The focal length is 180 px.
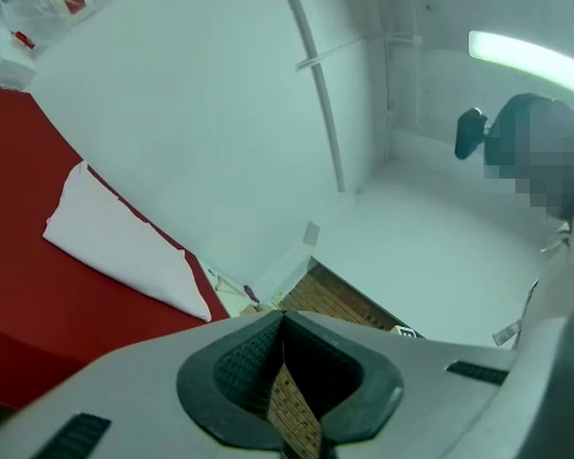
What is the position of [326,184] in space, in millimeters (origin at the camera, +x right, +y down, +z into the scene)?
(363, -417, 1664)

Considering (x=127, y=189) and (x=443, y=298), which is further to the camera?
(x=443, y=298)

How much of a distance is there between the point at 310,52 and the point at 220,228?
1.274 meters

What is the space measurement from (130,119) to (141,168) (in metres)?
0.220

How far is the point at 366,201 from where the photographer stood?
1.894 m

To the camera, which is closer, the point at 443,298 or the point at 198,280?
the point at 198,280

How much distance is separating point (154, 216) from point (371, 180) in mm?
2117

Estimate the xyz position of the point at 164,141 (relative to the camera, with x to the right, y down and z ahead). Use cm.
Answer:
(-55.2, -39.6, 69.1)

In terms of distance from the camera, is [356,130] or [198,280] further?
[356,130]

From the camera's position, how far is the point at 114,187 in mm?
624

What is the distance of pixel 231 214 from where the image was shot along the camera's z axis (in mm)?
1140

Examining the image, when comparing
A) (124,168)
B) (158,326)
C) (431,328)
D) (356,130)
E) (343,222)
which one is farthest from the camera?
(343,222)

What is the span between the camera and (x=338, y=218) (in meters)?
1.814

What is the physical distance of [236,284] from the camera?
1.376m

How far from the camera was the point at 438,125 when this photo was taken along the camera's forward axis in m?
1.440

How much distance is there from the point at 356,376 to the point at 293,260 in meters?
1.706

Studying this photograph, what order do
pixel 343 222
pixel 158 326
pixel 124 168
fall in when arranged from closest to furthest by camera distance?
pixel 158 326 < pixel 124 168 < pixel 343 222

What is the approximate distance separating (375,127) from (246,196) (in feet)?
4.995

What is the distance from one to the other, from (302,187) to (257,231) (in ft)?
1.682

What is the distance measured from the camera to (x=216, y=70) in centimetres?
66.8

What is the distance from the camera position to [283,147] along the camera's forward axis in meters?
1.161

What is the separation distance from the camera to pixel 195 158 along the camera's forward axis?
827 mm

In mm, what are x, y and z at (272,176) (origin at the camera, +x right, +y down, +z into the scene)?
(-98, -357, 1219)
